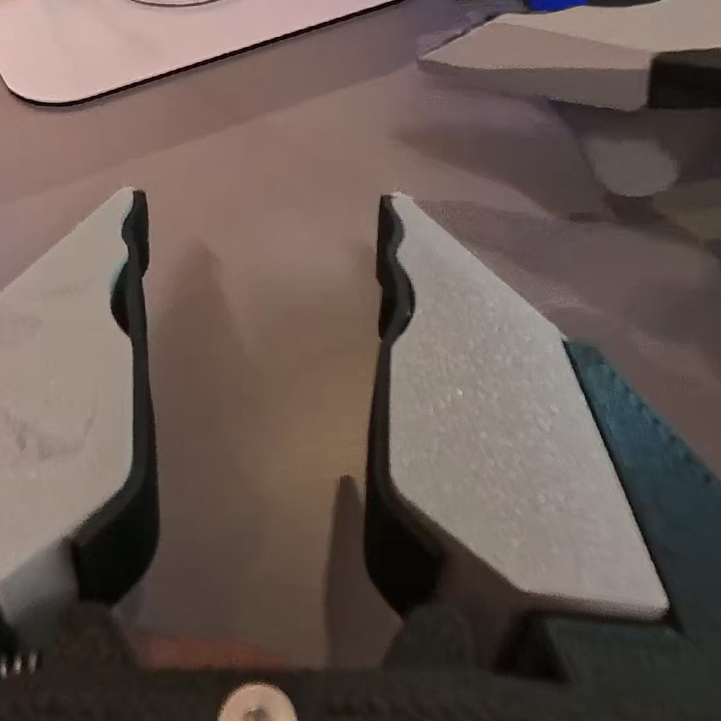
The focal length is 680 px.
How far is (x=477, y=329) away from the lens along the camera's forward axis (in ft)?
0.321

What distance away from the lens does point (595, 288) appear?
24.2 centimetres

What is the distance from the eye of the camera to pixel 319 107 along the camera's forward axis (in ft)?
0.932

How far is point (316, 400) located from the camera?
0.680 feet

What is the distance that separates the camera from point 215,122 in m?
0.272

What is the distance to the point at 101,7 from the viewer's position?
1.016ft

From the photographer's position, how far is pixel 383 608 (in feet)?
0.587

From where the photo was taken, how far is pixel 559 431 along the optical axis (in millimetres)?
85

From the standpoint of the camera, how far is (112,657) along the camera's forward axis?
0.059 meters
